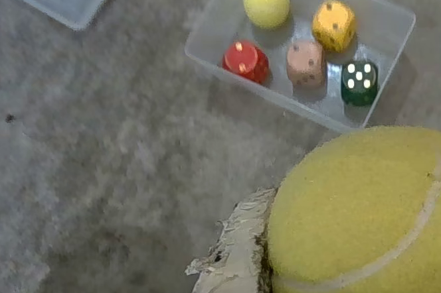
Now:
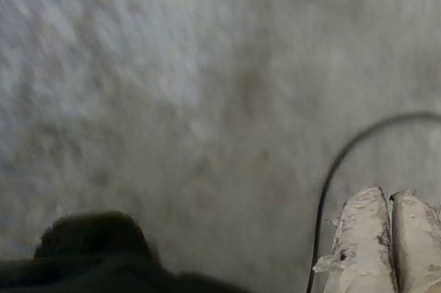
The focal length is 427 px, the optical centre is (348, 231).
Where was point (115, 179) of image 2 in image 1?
[150, 281]
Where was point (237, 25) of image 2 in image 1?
[277, 172]
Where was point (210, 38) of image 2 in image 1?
[256, 180]
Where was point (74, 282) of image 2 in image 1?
out of view
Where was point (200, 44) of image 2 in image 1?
[247, 183]
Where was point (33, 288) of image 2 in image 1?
out of view
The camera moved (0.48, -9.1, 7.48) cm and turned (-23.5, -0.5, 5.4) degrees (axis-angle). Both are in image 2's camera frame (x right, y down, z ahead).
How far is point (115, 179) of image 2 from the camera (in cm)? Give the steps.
Same point in image 1: (150, 281)
Lens distortion: small
Without the rotation = (150, 281) rotated by (23.5, 0.5, -5.4) degrees = (146, 122)
Disparity in y = 122 − 179 = -57 px
Pixels from centre = 122 − 231 = -109 px
Depth = (focal length × move down − pixels from centre × move ahead) ÷ disparity = (427 × (-9.1) − (-109) × 7.48) ÷ (-57) = (-3885.7 − (-815.32)) ÷ (-57) = -3070.38 ÷ (-57) = 53.9 cm
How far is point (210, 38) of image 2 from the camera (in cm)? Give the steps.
Same point in image 1: (256, 180)
Lens distortion: small
Without the rotation = (256, 180) rotated by (23.5, 0.5, -5.4) degrees = (233, -7)
Disparity in y = -7 − 38 = -45 px
Pixels from centre = -7 − 231 = -238 px
Depth = (focal length × move down − pixels from centre × move ahead) ÷ disparity = (427 × (-9.1) − (-238) × 7.48) ÷ (-45) = (-3885.7 − (-1780.24)) ÷ (-45) = -2105.46 ÷ (-45) = 46.8 cm
